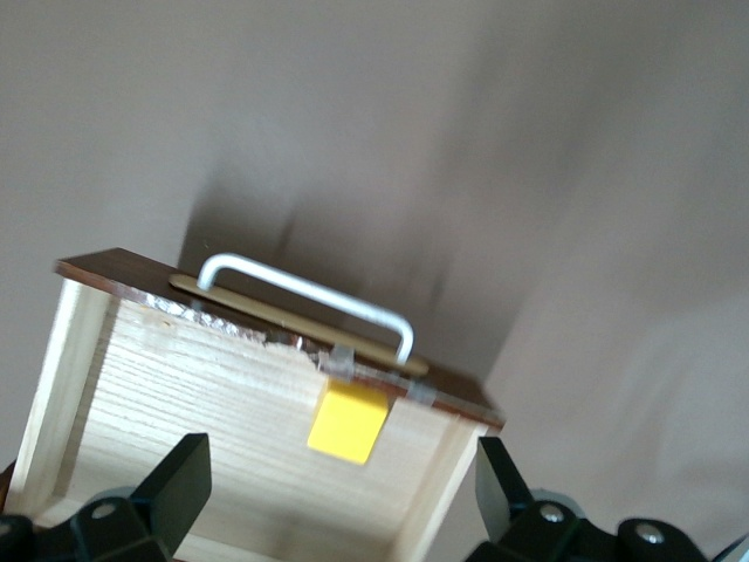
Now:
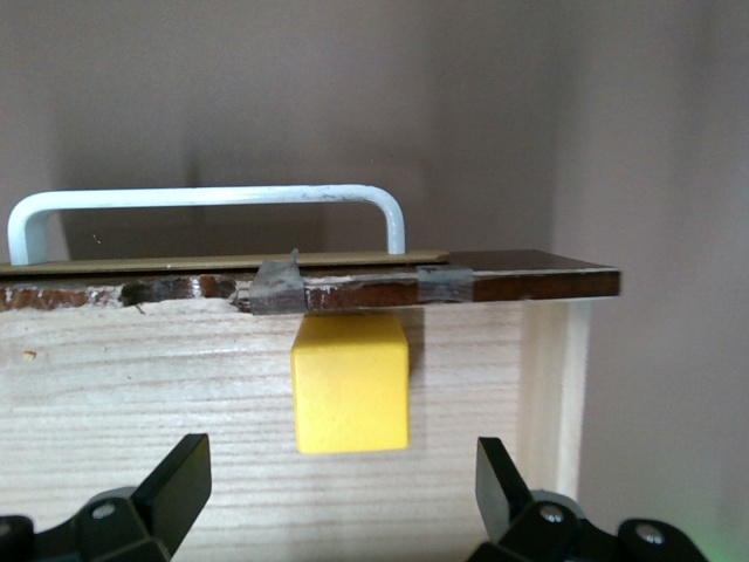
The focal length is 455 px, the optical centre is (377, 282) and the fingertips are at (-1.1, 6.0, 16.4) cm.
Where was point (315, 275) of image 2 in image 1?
[360, 363]
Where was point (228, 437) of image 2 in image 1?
[258, 415]
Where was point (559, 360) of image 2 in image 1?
[462, 447]
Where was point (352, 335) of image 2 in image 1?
[361, 395]
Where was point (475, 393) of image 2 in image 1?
[410, 444]
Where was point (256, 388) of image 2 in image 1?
[287, 393]
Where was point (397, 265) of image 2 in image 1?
[400, 373]
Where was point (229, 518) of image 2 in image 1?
[236, 461]
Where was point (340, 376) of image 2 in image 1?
[346, 415]
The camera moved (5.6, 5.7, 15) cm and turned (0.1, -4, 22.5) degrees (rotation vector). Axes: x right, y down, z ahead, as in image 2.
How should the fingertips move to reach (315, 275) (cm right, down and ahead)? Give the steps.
In image 1: (360, 363)
Lens distortion: small
With the camera's turn undone = (360, 363) rotated by (-0.1, 4, -22.5) degrees = (424, 358)
Shift in x = 424 - 315 = 109 px
Pixels from centre = 424 - 377 = 47 px
Depth = (focal length * move right - pixels from centre * move ahead) / shift = (455 * 5.6 - 47 * 15) / 109 = (2548 - 705) / 109 = 1843 / 109 = 16.9 cm
Right of the camera = (x - centre x) * depth / focal length = (315 - 377) * 16.9 / 455 = -2.3 cm
Down from the camera = (y - centre y) * depth / focal length = (275 - 282) * 16.9 / 455 = -0.3 cm
From the fingertips = (right, down, depth) - fingertips = (-2.3, -0.3, 16.9) - (-1.1, 6.0, 16.4) = (-1.2, -6.3, 0.5) cm
Would closing now pinch that exact spot? no
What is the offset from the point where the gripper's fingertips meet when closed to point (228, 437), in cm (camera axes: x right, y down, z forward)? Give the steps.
In image 1: (258, 415)
Lens distortion: small
With the camera's turn undone = (258, 415) rotated by (-0.1, 4, -22.5) degrees = (350, 443)
Shift in x = 350 - 228 = 122 px
Pixels from centre = 350 - 377 = -27 px
Depth = (focal length * move right - pixels from centre * move ahead) / shift = (455 * 5.6 - (-27) * 15) / 122 = (2548 - (-405)) / 122 = 2953 / 122 = 24.2 cm
Right of the camera = (x - centre x) * depth / focal length = (228 - 377) * 24.2 / 455 = -7.9 cm
Down from the camera = (y - centre y) * depth / focal length = (437 - 282) * 24.2 / 455 = 8.2 cm
From the fingertips = (right, down, depth) - fingertips = (-7.9, 8.2, 24.2) - (-1.1, 6.0, 16.4) = (-6.8, 2.2, 7.8) cm
Would closing now pinch that exact spot? no
